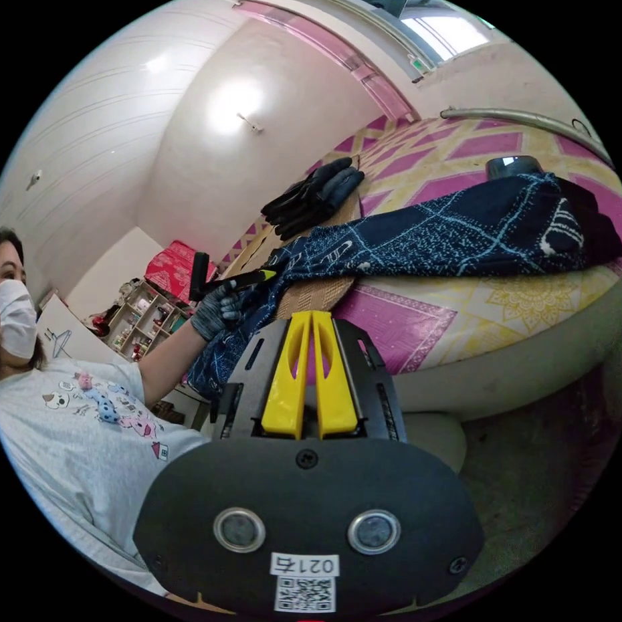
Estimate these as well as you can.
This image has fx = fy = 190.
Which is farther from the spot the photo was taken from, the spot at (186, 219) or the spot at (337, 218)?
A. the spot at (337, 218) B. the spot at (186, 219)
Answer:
B.
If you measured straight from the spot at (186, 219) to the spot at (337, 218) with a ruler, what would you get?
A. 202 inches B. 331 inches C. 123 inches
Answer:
C.
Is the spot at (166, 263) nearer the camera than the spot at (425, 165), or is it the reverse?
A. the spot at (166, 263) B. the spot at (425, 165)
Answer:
B.
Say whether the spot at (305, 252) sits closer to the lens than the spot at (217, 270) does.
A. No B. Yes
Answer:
B.
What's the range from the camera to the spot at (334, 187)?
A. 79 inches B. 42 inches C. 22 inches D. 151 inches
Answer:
C.
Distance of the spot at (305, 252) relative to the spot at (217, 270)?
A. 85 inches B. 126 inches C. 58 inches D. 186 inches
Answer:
B.
